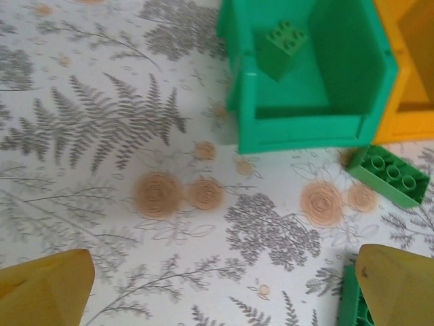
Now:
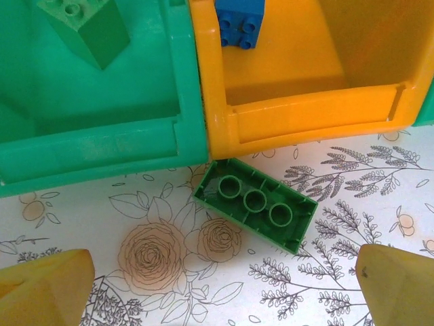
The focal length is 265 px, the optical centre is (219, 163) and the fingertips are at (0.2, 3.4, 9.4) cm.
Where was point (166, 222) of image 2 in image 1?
[328, 184]
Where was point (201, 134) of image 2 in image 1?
[375, 127]
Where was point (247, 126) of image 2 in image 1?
[400, 126]
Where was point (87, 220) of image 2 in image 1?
[279, 177]
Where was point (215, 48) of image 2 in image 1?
[406, 81]
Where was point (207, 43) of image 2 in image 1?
[403, 78]
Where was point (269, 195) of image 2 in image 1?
[400, 170]
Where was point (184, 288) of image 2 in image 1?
[343, 225]
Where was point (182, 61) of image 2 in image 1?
[387, 86]
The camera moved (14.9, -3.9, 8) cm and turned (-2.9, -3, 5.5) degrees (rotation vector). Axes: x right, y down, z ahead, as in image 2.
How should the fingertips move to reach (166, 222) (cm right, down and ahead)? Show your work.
In image 1: (328, 184)
Lens distortion: small
With the camera's turn undone = (328, 184) rotated by (2.9, 3, -5.5) degrees = (345, 159)
Shift in x = 345 - 166 = 179 px
Pixels from centre = 345 - 219 = 126 px
Depth = (focal length * move right - pixels from centre * move ahead) / shift = (265 * 14.9 - 126 * 8) / 179 = (3948.5 - 1008) / 179 = 2940.5 / 179 = 16.4 cm
Right of the camera = (x - centre x) * depth / focal length = (166 - 219) * 16.4 / 265 = -3.3 cm
Down from the camera = (y - centre y) * depth / focal length = (222 - 163) * 16.4 / 265 = 3.7 cm
Offset = (right, down, depth) - fingertips = (-3.3, 3.7, 16.4) - (0.2, 3.4, 9.4) = (-3.5, 0.3, 7.0) cm
Between the fingers? no
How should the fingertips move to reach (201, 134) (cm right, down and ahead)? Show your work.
In image 1: (375, 127)
Lens distortion: small
With the camera's turn undone = (375, 127) rotated by (2.9, 3, -5.5) degrees = (391, 96)
Shift in x = 391 - 201 = 190 px
Pixels from centre = 391 - 219 = 172 px
Depth = (focal length * move right - pixels from centre * move ahead) / shift = (265 * 14.9 - 172 * 8) / 190 = (3948.5 - 1376) / 190 = 2572.5 / 190 = 13.5 cm
Right of the camera = (x - centre x) * depth / focal length = (201 - 219) * 13.5 / 265 = -0.9 cm
Down from the camera = (y - centre y) * depth / focal length = (134 - 163) * 13.5 / 265 = -1.5 cm
Offset = (right, down, depth) - fingertips = (-0.9, -1.5, 13.5) - (0.2, 3.4, 9.4) = (-1.1, -4.9, 4.1) cm
Between the fingers? no
